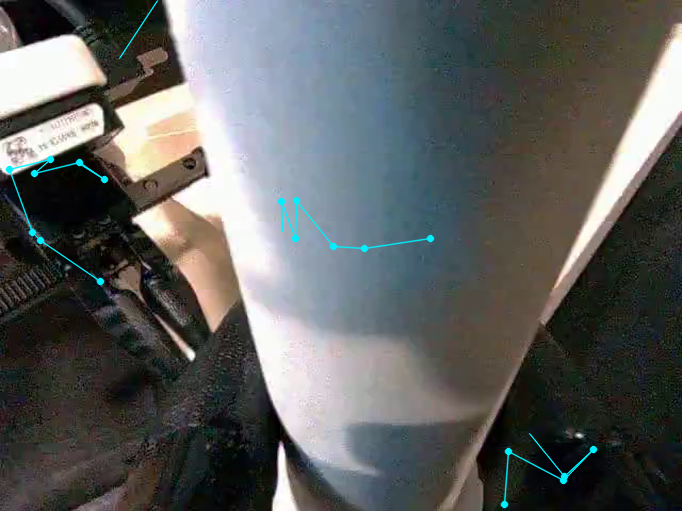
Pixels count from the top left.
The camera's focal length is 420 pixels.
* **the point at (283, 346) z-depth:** 2.5 in.
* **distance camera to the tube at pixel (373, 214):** 1.7 in.
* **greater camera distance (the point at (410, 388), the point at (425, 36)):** The point at (410, 388).
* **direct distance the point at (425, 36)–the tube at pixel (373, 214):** 0.7 in.
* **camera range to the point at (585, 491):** 2.5 in.
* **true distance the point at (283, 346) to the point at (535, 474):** 2.0 in.
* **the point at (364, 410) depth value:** 2.5 in.
